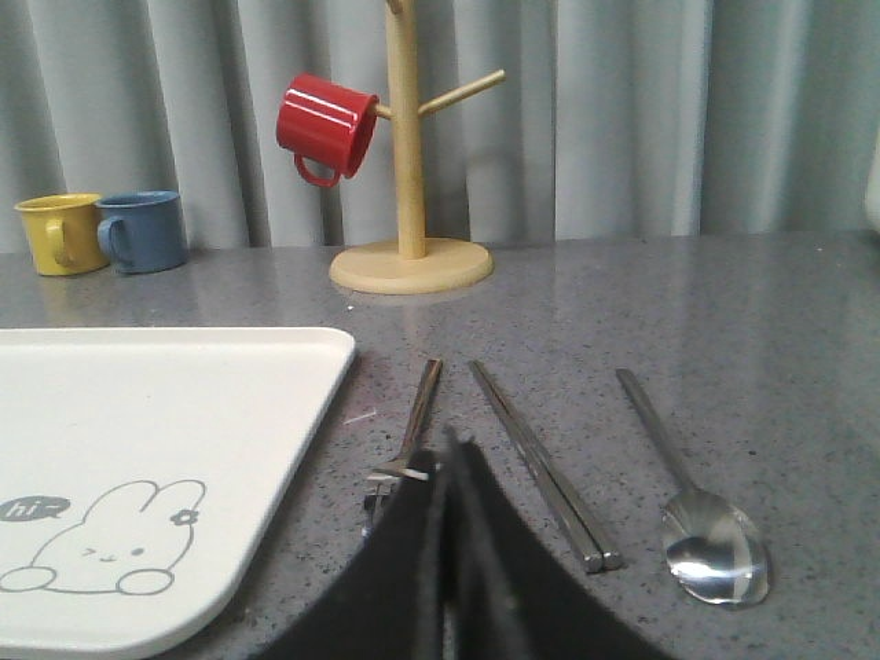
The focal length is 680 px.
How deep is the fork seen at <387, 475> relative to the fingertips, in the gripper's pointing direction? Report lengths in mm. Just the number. 163
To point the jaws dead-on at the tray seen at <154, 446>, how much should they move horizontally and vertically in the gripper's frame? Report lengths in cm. left: 14.5, down: 11.1
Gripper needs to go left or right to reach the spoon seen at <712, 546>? right
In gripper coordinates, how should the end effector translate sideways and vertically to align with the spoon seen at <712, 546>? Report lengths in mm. right: 98, down: 98
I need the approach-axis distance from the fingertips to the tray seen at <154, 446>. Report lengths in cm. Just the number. 19.8
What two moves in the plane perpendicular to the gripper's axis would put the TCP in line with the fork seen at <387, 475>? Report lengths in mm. left: 26, down: 105
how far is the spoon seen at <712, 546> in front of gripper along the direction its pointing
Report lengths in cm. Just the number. 10.9
